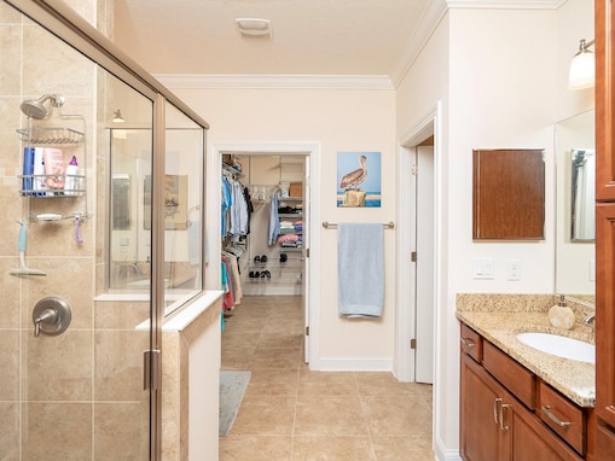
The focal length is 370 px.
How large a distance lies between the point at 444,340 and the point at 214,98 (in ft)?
8.96

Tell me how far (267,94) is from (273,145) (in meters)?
0.47

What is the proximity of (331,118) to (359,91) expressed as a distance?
354 millimetres

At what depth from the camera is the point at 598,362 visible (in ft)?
3.28

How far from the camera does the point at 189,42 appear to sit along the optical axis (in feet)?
8.83

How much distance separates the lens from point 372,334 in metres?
3.40

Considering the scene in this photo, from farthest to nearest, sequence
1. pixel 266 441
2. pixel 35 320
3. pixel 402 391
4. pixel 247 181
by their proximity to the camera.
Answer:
pixel 247 181
pixel 402 391
pixel 266 441
pixel 35 320

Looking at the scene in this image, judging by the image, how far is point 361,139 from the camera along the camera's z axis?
3.35 m

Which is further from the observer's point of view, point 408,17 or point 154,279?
point 408,17

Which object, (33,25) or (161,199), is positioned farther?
(161,199)

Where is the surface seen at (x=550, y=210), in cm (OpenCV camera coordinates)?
(134, -11, 205)

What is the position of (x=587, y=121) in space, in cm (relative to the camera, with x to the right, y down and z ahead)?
(137, -54, 181)

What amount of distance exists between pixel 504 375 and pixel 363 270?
1793 mm

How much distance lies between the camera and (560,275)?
6.64ft

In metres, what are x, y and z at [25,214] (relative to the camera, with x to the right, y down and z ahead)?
(-0.98, -0.06, 1.26)

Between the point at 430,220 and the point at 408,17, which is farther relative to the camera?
the point at 430,220

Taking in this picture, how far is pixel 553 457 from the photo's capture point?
1.27 m

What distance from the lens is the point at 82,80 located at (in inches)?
52.9

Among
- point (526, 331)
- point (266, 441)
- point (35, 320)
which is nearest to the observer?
point (35, 320)

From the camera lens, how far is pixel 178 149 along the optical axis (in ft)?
6.34

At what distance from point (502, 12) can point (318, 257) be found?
220 centimetres

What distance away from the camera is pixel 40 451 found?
1.29 meters

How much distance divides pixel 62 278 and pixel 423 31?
2470 mm
